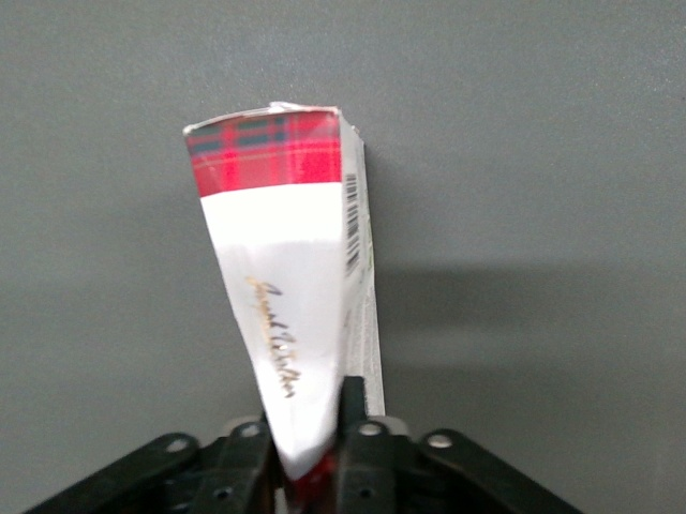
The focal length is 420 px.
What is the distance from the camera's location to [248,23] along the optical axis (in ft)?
0.634

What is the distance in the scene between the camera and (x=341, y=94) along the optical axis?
198 millimetres

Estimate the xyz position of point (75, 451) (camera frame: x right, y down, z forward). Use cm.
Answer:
(-15.4, 10.8, 23.5)

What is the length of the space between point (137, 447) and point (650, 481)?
0.945 ft

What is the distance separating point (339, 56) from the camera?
0.195 m

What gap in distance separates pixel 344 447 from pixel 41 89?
8.61 inches

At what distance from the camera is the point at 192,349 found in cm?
22.3

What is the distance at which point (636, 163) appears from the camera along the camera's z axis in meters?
0.201

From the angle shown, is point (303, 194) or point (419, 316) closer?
point (303, 194)

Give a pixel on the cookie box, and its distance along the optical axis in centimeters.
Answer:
(289, 312), 10.8 centimeters

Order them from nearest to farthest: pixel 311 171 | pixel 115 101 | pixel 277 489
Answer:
pixel 311 171 < pixel 277 489 < pixel 115 101

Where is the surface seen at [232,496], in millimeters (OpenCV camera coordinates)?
(-23, 48, 84)

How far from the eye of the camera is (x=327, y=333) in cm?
11.3

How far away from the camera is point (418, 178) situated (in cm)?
20.4

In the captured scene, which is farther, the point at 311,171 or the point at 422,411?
the point at 422,411

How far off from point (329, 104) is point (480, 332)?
0.455 ft

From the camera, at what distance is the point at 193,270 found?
0.215 metres

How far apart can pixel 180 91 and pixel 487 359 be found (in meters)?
0.206
